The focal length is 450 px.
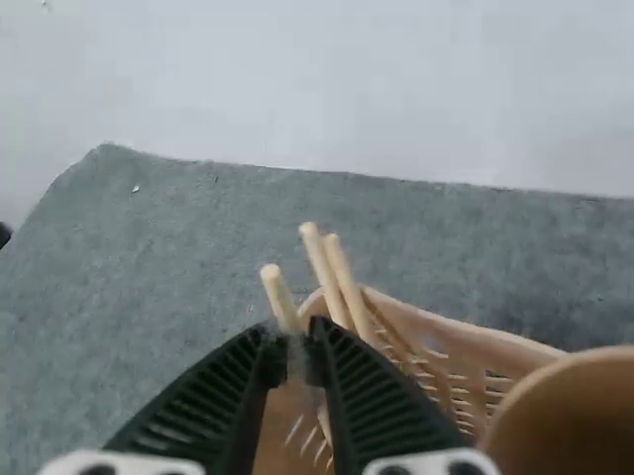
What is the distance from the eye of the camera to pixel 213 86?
0.437 m

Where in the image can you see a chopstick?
[278,298]

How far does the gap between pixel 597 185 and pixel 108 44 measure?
46.1 cm

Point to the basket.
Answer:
(436, 352)

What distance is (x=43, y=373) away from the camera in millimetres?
393

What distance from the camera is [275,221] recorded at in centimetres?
41.8

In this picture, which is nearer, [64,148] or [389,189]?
[389,189]

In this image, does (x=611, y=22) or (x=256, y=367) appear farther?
(x=611, y=22)

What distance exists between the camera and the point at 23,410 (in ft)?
1.232

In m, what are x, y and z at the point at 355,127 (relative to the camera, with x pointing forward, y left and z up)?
(0.409, -0.026, 0.102)

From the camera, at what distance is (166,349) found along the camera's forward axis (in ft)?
1.202

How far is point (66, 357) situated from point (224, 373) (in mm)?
366

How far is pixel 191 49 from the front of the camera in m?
0.409

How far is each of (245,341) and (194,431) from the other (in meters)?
0.032

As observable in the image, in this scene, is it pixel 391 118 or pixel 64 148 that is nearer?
pixel 391 118

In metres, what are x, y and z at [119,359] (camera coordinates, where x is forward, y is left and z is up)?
(0.376, 0.173, -0.102)

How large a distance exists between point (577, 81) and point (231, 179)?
1.067 ft

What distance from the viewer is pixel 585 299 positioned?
29.0cm

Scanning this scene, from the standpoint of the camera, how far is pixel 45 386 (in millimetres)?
383
